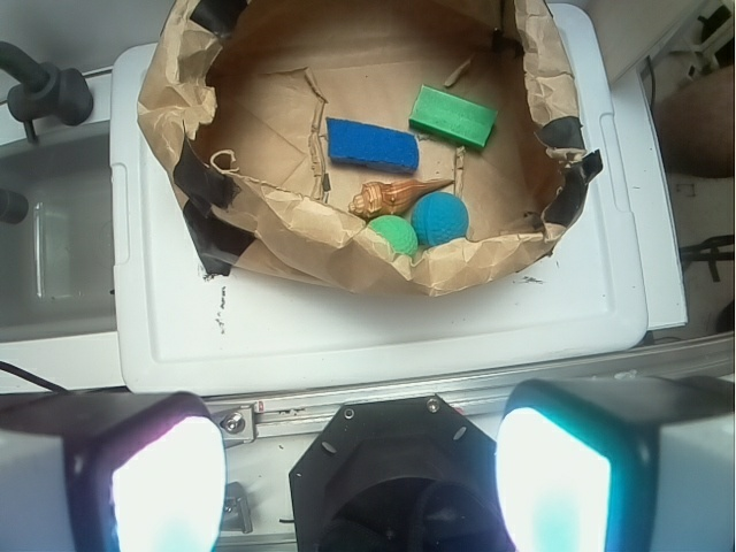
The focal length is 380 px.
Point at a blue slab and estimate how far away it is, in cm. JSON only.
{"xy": [380, 148], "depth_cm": 28.5}
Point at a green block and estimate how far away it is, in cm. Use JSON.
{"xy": [441, 114], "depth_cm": 29.0}
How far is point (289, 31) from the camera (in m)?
0.297
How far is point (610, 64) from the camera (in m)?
0.296
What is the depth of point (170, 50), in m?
0.205
